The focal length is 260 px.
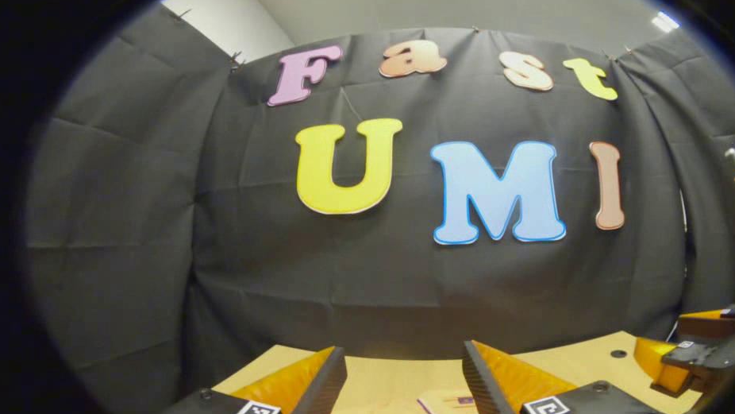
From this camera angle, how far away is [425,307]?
64.4 cm

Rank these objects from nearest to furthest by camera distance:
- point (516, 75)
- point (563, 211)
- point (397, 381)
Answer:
point (397, 381)
point (563, 211)
point (516, 75)

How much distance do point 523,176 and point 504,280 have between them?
0.345 metres

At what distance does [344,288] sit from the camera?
71.0 centimetres

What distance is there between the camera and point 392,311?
66.5 centimetres

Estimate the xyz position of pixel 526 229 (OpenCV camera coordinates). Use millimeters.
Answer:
(441, 61, 607)

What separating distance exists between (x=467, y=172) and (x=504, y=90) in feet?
1.310

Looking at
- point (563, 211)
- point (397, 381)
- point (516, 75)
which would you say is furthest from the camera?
point (516, 75)

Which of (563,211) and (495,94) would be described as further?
(495,94)

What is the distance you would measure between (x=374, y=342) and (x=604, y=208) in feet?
2.851

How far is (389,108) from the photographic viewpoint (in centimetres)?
79.9

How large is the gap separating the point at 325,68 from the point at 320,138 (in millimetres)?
403

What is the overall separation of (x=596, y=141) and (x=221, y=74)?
1.759m

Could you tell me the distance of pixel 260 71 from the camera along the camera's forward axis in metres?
1.009

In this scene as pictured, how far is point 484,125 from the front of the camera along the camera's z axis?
69.4 centimetres

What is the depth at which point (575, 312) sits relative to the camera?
0.516 meters

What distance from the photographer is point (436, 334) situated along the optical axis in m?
0.620

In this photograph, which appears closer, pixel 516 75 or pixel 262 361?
pixel 262 361

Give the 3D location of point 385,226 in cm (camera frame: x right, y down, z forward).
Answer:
(5.0, 6.4, 71.8)

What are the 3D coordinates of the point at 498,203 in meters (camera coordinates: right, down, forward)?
(0.359, -0.018, 0.639)

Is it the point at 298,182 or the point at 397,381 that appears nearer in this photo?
the point at 397,381

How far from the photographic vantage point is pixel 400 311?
660mm

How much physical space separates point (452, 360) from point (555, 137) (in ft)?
2.784
